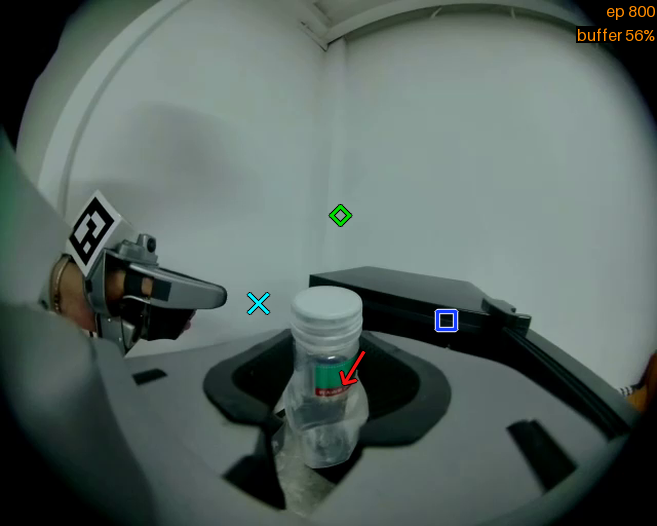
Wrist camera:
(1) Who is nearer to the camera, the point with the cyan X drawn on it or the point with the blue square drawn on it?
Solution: The point with the blue square drawn on it
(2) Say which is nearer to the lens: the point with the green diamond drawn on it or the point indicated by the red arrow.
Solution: The point indicated by the red arrow
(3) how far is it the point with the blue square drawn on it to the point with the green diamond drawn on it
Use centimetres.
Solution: 58.3 cm
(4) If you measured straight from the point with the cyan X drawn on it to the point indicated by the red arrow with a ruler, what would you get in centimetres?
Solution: 62.8 cm
